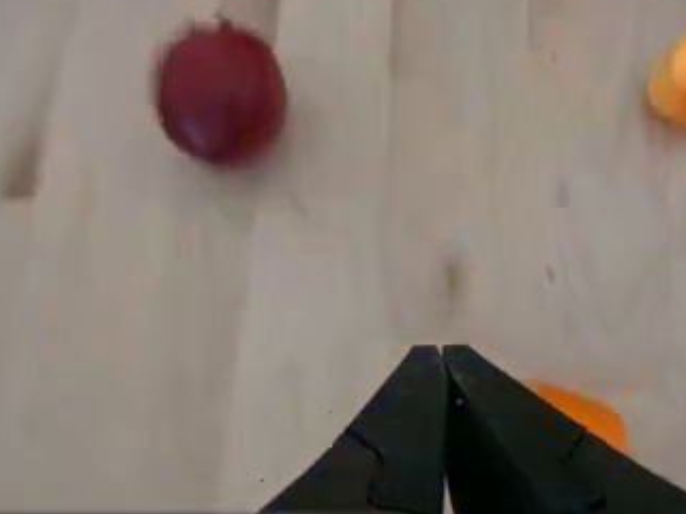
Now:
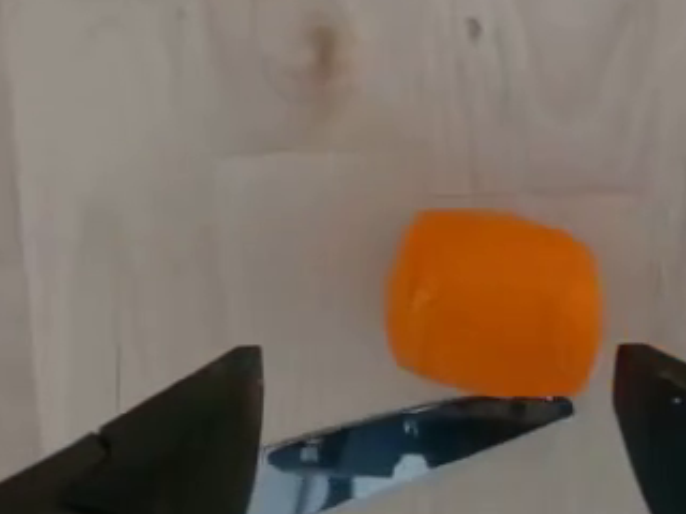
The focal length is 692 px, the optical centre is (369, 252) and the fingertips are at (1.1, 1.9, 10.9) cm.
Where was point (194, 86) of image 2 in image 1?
[364, 292]
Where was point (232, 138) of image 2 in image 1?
[383, 325]
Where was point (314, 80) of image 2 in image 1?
[443, 296]
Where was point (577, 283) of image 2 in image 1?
[611, 430]
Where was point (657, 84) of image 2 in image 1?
[670, 319]
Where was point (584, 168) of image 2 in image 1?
[620, 367]
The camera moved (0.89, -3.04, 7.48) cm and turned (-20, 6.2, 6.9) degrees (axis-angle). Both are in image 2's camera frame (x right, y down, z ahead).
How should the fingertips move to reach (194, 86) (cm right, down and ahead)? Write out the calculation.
Match in image 1: (364, 292)
Lens distortion: small
Corrected for the turn = (364, 292) rotated by (20, -6.2, -6.9) degrees = (276, 49)
Disparity in x = 276 - 194 = 82 px
Pixels from centre = 276 - 369 = -93 px
Depth = (focal length × move right - pixels from centre × move ahead) / disparity = (692 × 0.89 - (-93) × 7.48) / 82 = (615.88 - (-695.64)) / 82 = 1311.52 / 82 = 16.0 cm
Right of the camera = (x - centre x) × depth / focal length = (194 - 369) × 16.0 / 692 = -4.0 cm
Down from the camera = (y - centre y) × depth / focal length = (86 - 252) × 16.0 / 692 = -3.8 cm
From the fingertips = (right, down, depth) - fingertips = (-4.0, -3.8, 16.0) - (1.1, 1.9, 10.9) = (-5.1, -5.7, 5.1) cm
Between the fingers? no
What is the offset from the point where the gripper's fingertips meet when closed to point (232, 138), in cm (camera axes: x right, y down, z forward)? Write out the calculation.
Match in image 1: (383, 325)
Lens distortion: small
Corrected for the turn = (383, 325) rotated by (20, -6.2, -6.9) degrees = (301, 82)
Disparity in x = 301 - 232 = 69 px
Pixels from centre = 301 - 369 = -68 px
Depth = (focal length × move right - pixels from centre × move ahead) / disparity = (692 × 0.89 - (-68) × 7.48) / 69 = (615.88 - (-508.64)) / 69 = 1124.52 / 69 = 16.3 cm
Right of the camera = (x - centre x) × depth / focal length = (232 - 369) × 16.3 / 692 = -3.2 cm
Down from the camera = (y - centre y) × depth / focal length = (138 - 252) × 16.3 / 692 = -2.7 cm
From the fingertips = (right, down, depth) - fingertips = (-3.2, -2.7, 16.3) - (1.1, 1.9, 10.9) = (-4.3, -4.6, 5.4) cm
Between the fingers? no
